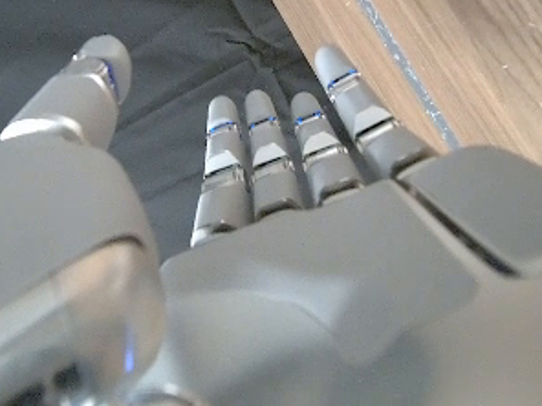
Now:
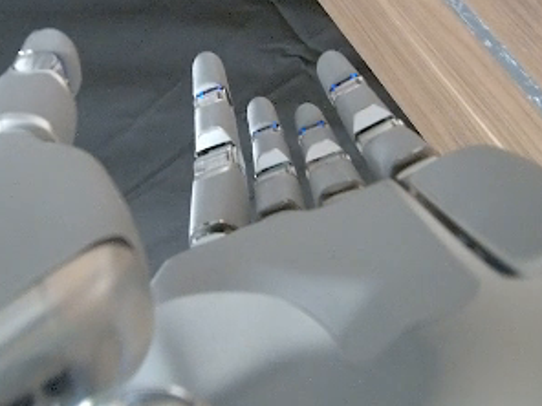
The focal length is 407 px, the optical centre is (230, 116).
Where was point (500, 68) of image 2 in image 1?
[406, 82]
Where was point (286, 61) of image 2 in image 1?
[231, 47]
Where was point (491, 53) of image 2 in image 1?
[399, 67]
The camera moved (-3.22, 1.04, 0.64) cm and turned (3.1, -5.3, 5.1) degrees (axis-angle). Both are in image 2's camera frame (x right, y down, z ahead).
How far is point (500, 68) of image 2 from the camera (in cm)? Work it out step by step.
In image 1: (406, 82)
Lens distortion: small
With the camera's turn undone = (406, 82) rotated by (-3.1, 5.3, -5.1) degrees = (449, 85)
Disparity in x = 449 - 500 = -51 px
Pixels from centre = 449 - 230 = 219 px
Depth = (focal length * move right - pixels from centre * move ahead) / disparity = (407 * (-3.22) - 219 * 0.64) / (-51) = (-1310.54 - 140.16) / (-51) = -1450.7 / (-51) = 28.4 cm
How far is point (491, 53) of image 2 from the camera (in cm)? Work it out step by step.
In image 1: (399, 67)
Lens distortion: small, but non-square pixels can throw off triangulation
Depth: about 28.3 cm
